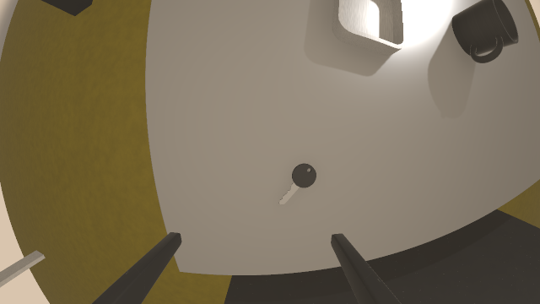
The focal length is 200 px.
**Which one is closer to the lens, the point at (186, 82) or the point at (278, 303), in this image?**
the point at (186, 82)

**In this picture, how far from the camera is the key @ (299, 180)? A rough figure will do.**
approximately 20 cm

**From where this photo was taken, how far away is the point at (272, 137)? A rough figure will do.**
approximately 20 cm

**At what distance from the camera does the point at (169, 35) appear? A rough figure will do.**
approximately 19 cm

